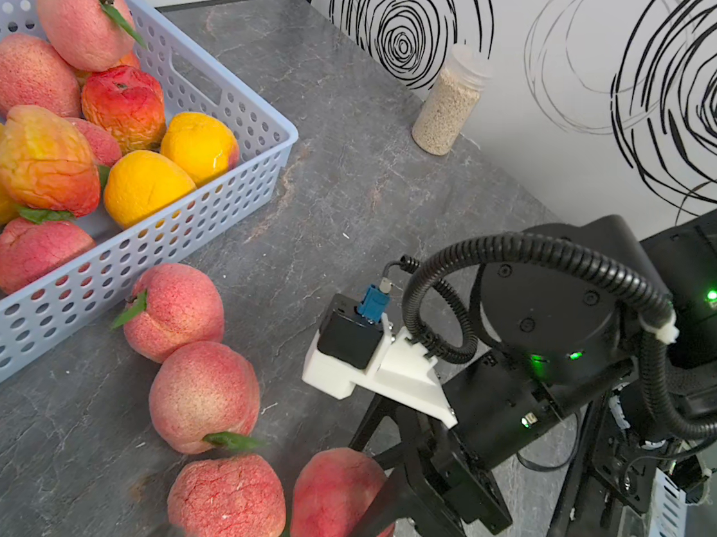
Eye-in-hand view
Between the spot at (336, 326) and the spot at (576, 176), the nearer to the camera turns out to be the spot at (336, 326).
In this image, the depth of the spot at (254, 40) is roughly 64.3 cm.
The distance between the camera and the spot at (27, 217) comes out to 29.4 cm.
The distance from the camera to the spot at (372, 336) is 23.2 cm.
